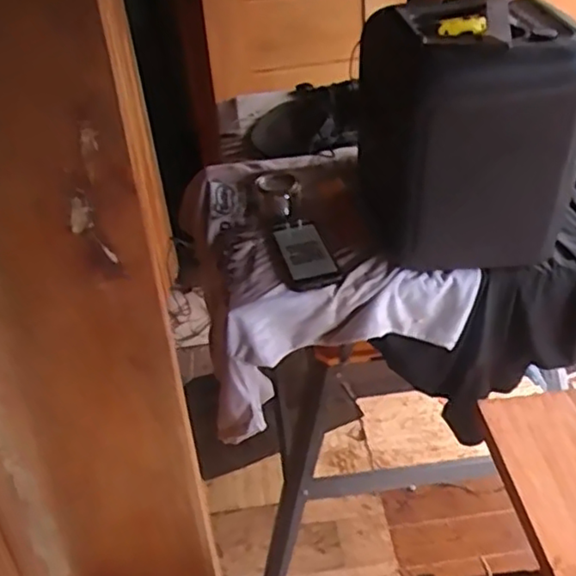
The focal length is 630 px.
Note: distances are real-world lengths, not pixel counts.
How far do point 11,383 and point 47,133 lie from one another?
234 millimetres

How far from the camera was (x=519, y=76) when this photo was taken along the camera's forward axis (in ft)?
2.314

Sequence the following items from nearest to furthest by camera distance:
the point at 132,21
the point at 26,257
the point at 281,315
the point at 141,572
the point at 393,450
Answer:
the point at 26,257, the point at 141,572, the point at 281,315, the point at 393,450, the point at 132,21

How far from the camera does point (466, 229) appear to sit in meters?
0.832

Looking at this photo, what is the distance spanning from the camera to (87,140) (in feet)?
1.518

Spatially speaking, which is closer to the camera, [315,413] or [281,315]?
[281,315]

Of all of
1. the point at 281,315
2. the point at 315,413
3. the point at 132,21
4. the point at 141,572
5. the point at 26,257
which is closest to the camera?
the point at 26,257

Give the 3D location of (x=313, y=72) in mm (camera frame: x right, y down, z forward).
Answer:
(77, -652, 1883)

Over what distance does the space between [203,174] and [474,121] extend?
0.489 metres

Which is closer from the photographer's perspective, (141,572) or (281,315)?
(141,572)

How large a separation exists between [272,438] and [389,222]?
3.098 feet

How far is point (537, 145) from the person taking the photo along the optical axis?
757mm

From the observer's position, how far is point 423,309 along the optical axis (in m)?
0.928

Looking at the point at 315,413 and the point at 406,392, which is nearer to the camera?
the point at 315,413

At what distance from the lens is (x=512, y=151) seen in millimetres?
758

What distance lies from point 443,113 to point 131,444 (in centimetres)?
49.1

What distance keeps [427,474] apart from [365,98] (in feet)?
2.595

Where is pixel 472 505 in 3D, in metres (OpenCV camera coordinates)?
(0.442, 0.519, 1.552)

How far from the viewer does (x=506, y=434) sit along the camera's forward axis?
26.46 inches

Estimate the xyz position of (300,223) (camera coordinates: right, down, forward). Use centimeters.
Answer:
(2.0, -10.5, 102.9)

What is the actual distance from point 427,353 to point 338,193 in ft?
0.977

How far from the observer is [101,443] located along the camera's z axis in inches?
24.05

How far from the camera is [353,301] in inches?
35.58
